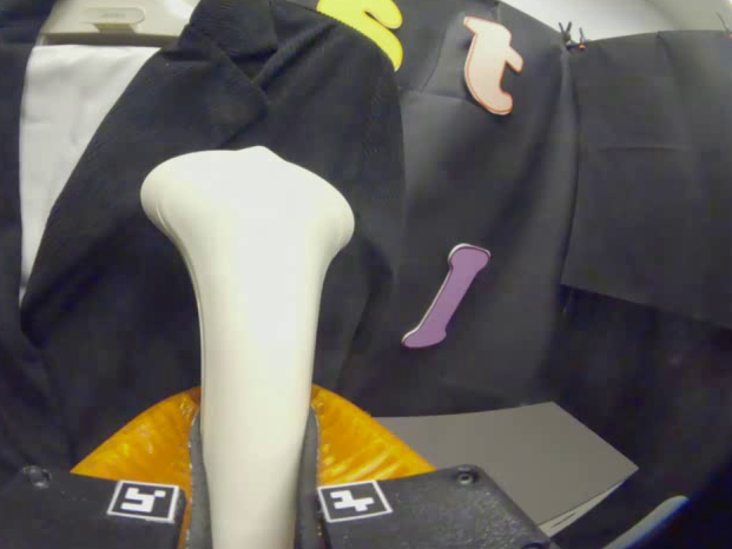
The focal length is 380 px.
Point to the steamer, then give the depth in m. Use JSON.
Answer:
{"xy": [249, 298], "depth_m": 0.110}

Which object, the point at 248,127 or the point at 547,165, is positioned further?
the point at 547,165

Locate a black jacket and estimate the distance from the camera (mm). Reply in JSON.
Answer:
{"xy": [156, 273], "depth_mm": 167}

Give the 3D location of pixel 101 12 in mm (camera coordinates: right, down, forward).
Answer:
(-152, -190, 137)

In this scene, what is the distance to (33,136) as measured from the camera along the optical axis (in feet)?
0.445

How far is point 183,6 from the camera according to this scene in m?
0.158

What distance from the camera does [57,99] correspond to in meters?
0.135

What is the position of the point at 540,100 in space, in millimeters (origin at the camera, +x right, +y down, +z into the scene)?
(488, -471, 804)

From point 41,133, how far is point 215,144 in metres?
0.107

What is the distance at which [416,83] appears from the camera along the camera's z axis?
686 mm

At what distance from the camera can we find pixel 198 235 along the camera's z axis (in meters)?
0.111

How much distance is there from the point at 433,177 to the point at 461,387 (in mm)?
621

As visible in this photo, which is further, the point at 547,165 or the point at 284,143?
the point at 547,165

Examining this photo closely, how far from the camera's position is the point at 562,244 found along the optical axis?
3.008 ft

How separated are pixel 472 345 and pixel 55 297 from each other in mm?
919

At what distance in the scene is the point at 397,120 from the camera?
0.243m

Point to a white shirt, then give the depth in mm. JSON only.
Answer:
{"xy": [66, 121], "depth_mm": 141}

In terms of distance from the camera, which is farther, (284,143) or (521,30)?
(521,30)

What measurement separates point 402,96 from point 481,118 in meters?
0.201

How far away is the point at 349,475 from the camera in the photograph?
0.279 ft
